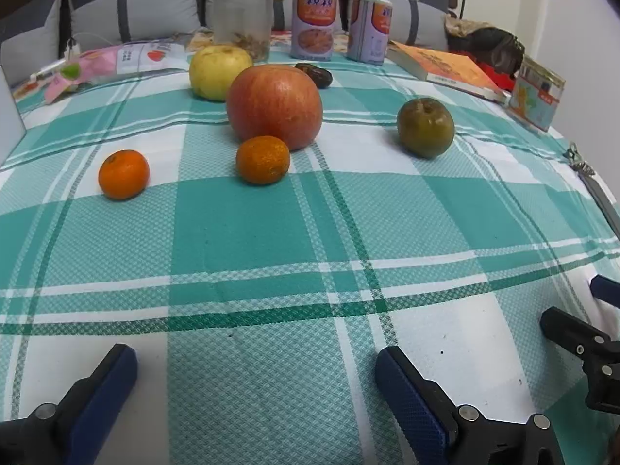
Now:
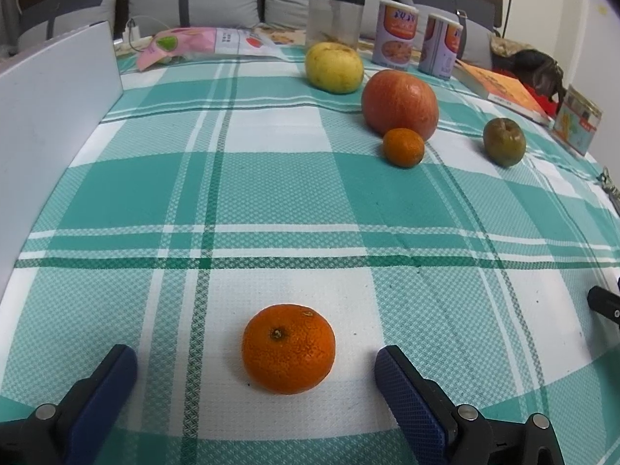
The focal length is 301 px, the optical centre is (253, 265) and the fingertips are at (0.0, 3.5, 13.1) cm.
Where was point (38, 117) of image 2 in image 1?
out of view
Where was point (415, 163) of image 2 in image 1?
[276, 177]
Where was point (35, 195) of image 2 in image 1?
out of view
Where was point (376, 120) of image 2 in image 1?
[239, 130]
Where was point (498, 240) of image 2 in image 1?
[388, 268]
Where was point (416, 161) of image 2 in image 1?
[276, 175]
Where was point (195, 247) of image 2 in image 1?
[24, 312]
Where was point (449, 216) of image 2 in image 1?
[308, 245]
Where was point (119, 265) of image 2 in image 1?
out of view
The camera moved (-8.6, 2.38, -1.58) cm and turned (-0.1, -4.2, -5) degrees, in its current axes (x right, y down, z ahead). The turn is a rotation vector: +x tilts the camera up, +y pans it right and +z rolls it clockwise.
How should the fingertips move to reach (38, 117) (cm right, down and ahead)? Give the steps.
Same point in image 1: out of view, so can't triangulate
Estimated depth ≈ 15.3 cm
Right of the camera ≈ -15.3 cm
Down from the camera ≈ -10.5 cm
From the fingertips = (right, down, depth) - fingertips = (-15.3, -10.5, 15.3) - (0.0, 3.5, 13.1) = (-15.3, -14.0, 2.2) cm
Is that point where the fingertips would close? no
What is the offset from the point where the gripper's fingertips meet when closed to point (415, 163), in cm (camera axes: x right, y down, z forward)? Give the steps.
Same point in image 1: (276, 177)
Lens distortion: too large to triangulate
Estimated depth ≈ 18.3 cm
Right of the camera ≈ 11.5 cm
Down from the camera ≈ -7.3 cm
From the fingertips = (right, down, depth) - fingertips = (11.5, -7.3, 18.3) - (0.0, 3.5, 13.1) = (11.5, -10.8, 5.2) cm
Is that point where the fingertips would close? no
